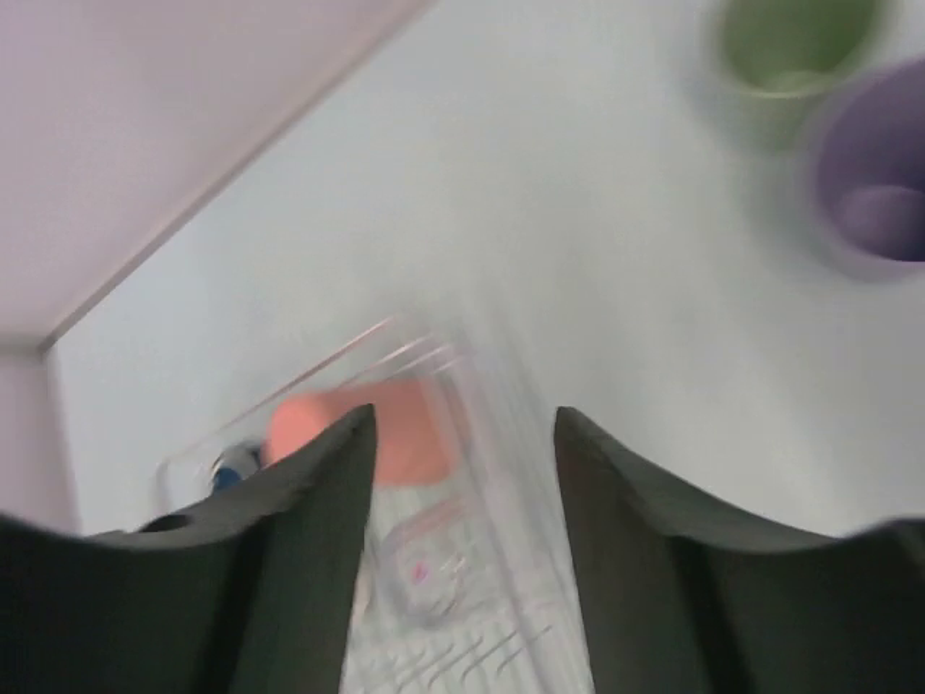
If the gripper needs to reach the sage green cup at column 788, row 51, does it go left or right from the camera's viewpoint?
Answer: right
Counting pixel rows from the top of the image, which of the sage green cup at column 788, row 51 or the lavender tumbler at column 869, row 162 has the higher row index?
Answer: the lavender tumbler
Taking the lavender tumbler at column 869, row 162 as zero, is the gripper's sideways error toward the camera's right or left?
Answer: left
